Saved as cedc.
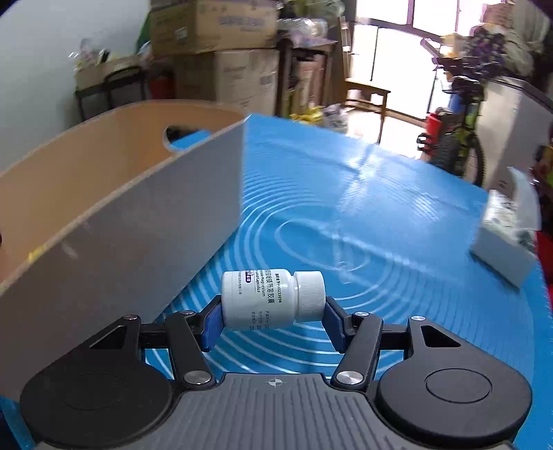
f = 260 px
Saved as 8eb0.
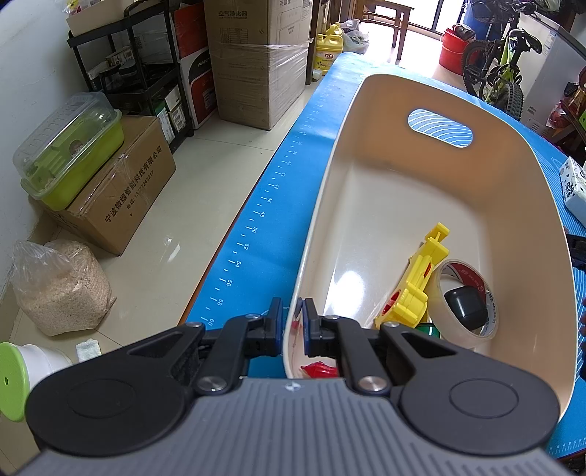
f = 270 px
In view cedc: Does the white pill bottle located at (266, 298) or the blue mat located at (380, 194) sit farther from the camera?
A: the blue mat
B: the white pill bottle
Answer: A: the blue mat
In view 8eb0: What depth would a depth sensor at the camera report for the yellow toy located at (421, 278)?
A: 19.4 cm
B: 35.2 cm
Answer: A: 19.4 cm
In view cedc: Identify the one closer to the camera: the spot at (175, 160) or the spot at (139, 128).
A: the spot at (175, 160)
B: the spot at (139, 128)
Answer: A: the spot at (175, 160)
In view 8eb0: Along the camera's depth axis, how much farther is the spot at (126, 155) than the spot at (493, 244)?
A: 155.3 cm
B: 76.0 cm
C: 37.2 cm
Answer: C: 37.2 cm
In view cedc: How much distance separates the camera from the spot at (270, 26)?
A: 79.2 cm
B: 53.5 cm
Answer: A: 79.2 cm
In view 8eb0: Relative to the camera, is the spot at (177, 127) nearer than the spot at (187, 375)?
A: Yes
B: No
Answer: B: No
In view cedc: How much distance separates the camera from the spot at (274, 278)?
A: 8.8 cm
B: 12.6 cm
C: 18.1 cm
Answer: B: 12.6 cm
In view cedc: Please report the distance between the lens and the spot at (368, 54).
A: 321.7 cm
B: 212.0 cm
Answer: B: 212.0 cm
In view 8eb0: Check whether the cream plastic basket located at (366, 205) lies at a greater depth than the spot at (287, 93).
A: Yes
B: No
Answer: B: No
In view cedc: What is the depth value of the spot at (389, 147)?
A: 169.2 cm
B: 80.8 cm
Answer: A: 169.2 cm
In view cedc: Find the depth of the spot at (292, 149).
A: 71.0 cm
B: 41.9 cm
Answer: B: 41.9 cm
